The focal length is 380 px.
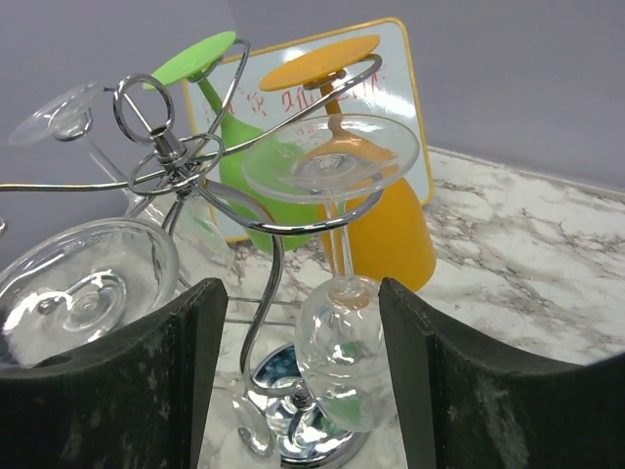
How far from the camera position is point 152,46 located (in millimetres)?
760

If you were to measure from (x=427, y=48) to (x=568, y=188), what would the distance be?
0.310m

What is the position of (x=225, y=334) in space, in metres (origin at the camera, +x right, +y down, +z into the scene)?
(-0.122, 0.131, 0.516)

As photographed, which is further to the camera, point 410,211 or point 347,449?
point 347,449

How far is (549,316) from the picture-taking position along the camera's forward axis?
437 mm

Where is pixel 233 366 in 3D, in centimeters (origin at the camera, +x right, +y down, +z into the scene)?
(-10.2, 16.2, 47.8)

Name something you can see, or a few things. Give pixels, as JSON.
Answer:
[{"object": "wine glass", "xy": [337, 371]}]

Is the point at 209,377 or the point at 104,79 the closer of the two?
the point at 209,377

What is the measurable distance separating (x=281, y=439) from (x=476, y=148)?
0.562 m

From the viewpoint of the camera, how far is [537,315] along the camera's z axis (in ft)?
1.448

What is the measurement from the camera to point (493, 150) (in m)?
0.653

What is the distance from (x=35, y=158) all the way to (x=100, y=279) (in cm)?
70.9

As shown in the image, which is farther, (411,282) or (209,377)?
(411,282)

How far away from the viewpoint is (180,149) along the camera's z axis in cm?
20.4

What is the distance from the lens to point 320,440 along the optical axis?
1.231 feet

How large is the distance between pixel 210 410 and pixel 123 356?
411 millimetres

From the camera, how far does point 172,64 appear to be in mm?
284

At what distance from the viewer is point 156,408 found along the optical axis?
86 mm
